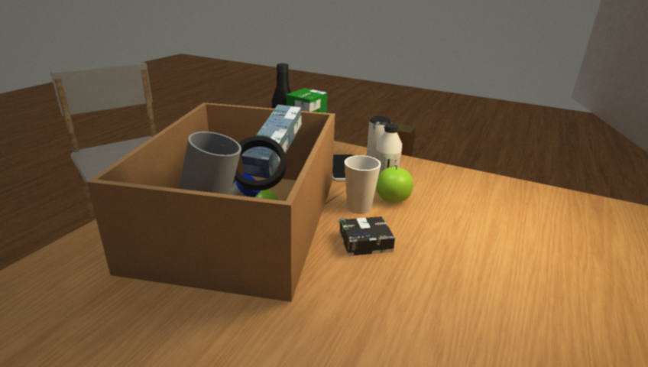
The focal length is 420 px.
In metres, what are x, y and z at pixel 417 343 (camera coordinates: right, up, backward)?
(0.129, -0.220, -0.584)

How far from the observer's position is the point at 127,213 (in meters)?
0.621

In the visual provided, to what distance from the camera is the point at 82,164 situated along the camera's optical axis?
1968 mm

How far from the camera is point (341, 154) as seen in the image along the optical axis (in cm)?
112.6

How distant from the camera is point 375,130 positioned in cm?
100.0

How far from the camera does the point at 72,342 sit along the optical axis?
566 mm

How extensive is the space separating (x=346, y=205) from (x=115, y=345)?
1.658 ft

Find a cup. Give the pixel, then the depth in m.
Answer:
(361, 183), 0.840 m

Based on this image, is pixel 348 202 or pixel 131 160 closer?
pixel 131 160

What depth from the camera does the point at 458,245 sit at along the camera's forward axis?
0.792 m

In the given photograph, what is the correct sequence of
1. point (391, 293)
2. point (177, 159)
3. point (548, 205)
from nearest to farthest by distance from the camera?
point (391, 293), point (177, 159), point (548, 205)

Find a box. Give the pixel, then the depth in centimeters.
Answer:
(278,131), 79.4 centimeters

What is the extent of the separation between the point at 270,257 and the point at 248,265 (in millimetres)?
40

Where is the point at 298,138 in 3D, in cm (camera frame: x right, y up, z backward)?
(-5.7, 10.0, -94.8)

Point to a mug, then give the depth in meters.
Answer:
(209, 165), 0.598 meters

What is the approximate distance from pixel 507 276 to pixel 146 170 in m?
0.646

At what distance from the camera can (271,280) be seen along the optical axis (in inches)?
24.88

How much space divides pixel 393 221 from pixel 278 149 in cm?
29.3

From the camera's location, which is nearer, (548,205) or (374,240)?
(374,240)

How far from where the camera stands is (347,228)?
77.4cm
